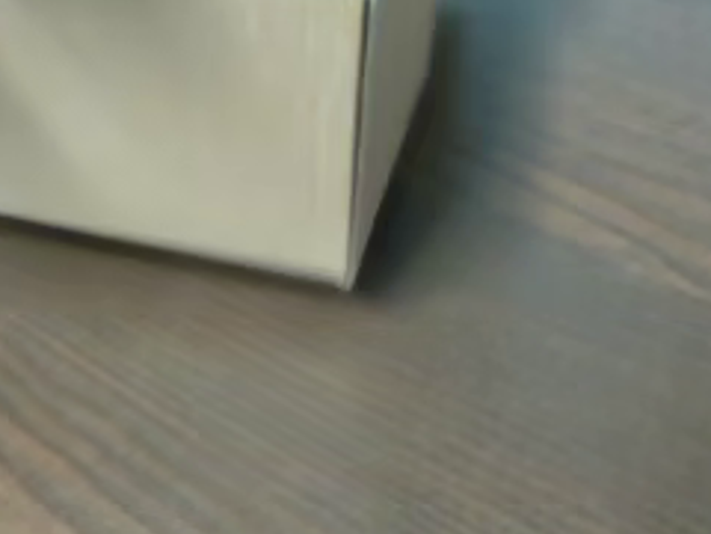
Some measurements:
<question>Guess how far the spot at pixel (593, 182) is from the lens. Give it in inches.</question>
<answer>14.2 in from the camera.</answer>
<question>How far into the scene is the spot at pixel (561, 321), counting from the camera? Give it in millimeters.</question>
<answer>The spot at pixel (561, 321) sits about 311 mm away.</answer>
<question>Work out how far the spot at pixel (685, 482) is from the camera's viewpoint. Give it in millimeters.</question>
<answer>The camera is 267 mm from the spot at pixel (685, 482).</answer>
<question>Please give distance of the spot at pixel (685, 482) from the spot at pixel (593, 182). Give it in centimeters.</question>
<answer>Looks like 13.2 cm.</answer>
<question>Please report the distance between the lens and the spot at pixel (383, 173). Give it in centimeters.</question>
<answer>Around 31.6 cm.</answer>
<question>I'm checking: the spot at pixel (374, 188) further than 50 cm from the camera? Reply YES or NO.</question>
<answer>NO</answer>
